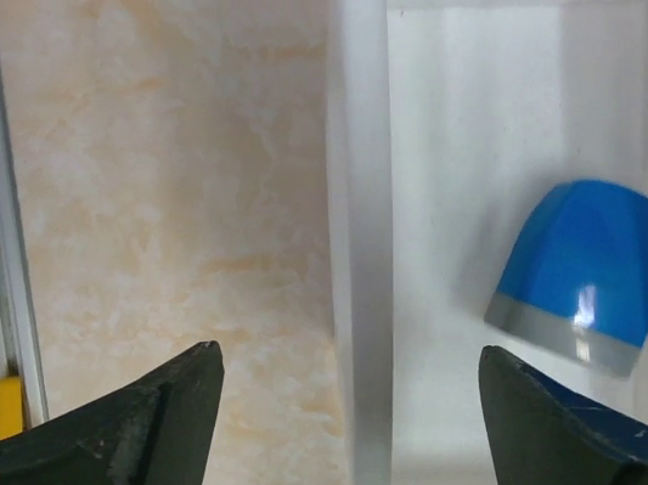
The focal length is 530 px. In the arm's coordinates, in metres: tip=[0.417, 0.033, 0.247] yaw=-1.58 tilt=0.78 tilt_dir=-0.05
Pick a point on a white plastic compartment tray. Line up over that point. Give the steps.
White plastic compartment tray: at (500, 97)
Going straight down, the gripper lands at: (335, 291)
Error right in the image ≈ 0.048 m
Error up in the image ≈ 0.077 m
Image right, in the arm's axes = (cos(yaw), sin(yaw)) = (cos(-1.58), sin(-1.58)) = (-0.009, -1.000)
Image up, in the arm's axes = (-sin(yaw), cos(yaw)) = (1.000, -0.009)
Move = error right × image right + error up × image up = 0.048 × (-0.009, -1.000) + 0.077 × (1.000, -0.009) = (0.077, -0.049) m
Target = tip + move = (0.417, 0.033) + (0.077, -0.049) = (0.494, -0.016) m
Distance to move = √(0.077² + (-0.049)²) = 0.091 m
Lined up already (within 0.02 m)? 0.091 ≥ 0.02, so no
